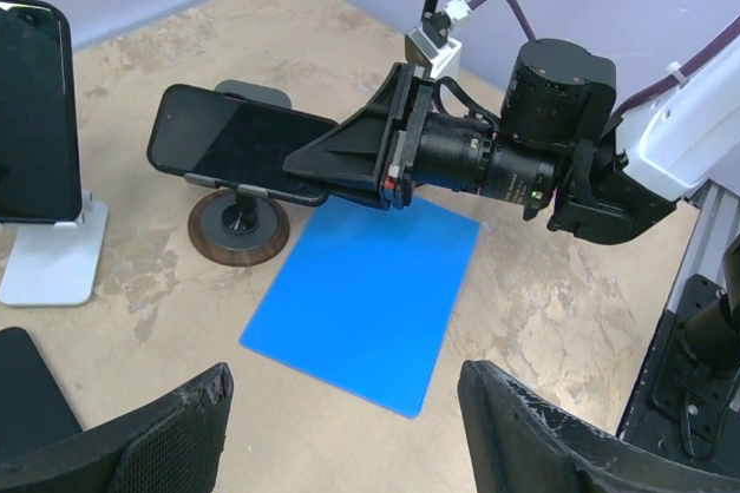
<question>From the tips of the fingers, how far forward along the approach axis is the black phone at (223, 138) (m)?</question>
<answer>0.284 meters.</answer>
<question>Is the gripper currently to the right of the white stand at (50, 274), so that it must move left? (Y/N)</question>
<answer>Y.</answer>
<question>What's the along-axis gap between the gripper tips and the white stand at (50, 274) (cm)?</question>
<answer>20.3 centimeters.</answer>
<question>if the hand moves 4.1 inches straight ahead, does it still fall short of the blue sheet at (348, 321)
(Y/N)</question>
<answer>Y.</answer>
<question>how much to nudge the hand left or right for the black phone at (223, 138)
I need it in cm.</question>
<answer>12.1 centimeters left.</answer>
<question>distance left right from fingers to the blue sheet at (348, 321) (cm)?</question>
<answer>2.2 centimeters left.</answer>
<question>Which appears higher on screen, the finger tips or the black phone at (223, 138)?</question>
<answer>The black phone at (223, 138).</answer>
